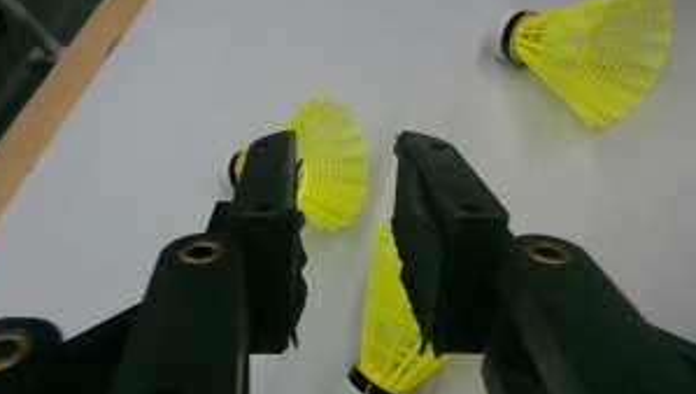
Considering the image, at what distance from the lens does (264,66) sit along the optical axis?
1.159 feet

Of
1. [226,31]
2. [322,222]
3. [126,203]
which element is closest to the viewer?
[322,222]

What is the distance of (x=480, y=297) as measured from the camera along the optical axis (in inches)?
3.46

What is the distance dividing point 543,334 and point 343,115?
0.210 metres

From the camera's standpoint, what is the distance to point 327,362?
9.12 inches

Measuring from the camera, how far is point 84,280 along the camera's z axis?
29.7 centimetres

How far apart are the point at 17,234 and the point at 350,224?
0.242 m

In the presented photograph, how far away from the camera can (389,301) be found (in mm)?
196

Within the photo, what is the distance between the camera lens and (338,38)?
1.132 feet

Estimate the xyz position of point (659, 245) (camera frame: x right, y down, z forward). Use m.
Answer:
(0.130, 0.020, 0.219)

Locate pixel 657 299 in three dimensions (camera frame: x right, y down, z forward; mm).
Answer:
(123, 41, 209)

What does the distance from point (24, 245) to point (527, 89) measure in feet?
1.091

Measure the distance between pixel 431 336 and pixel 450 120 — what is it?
0.676ft

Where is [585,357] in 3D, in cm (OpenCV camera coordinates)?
(2.7, 1.8, 5.9)

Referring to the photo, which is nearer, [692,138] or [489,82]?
[692,138]

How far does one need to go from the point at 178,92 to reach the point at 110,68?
8.9 cm

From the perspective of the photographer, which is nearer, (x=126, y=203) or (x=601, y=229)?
(x=601, y=229)

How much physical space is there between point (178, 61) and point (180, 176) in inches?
4.54

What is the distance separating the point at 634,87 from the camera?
0.257 metres

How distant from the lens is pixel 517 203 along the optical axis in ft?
0.807

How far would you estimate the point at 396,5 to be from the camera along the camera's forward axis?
34.6cm

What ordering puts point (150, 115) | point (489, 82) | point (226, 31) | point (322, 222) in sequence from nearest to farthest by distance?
point (322, 222), point (489, 82), point (150, 115), point (226, 31)

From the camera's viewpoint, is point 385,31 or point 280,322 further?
point 385,31
